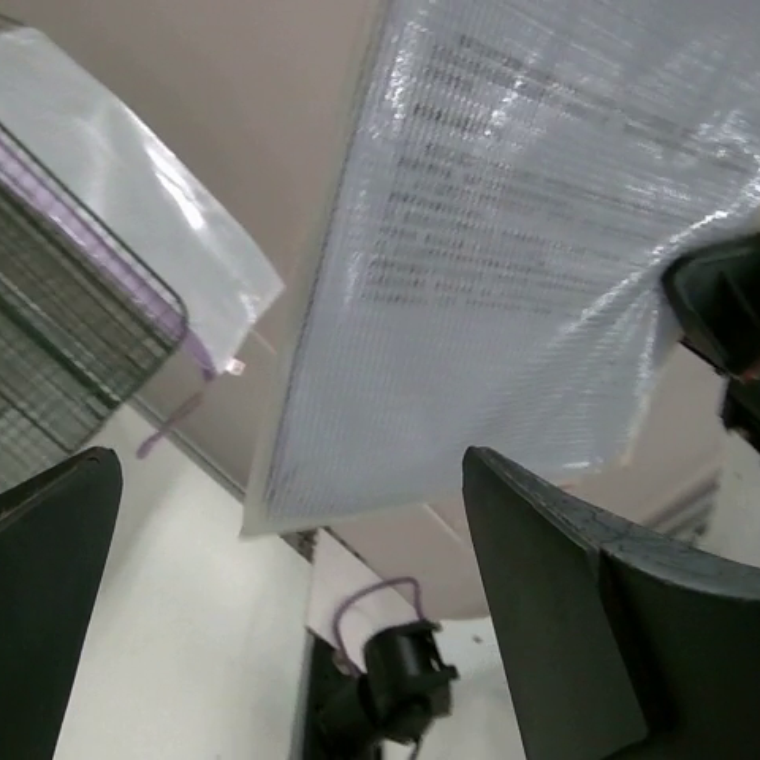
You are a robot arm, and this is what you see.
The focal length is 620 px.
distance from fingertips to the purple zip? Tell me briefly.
The purple zip is 34.0 cm away.
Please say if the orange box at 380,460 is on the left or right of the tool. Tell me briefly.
I can't find the orange box in this picture.
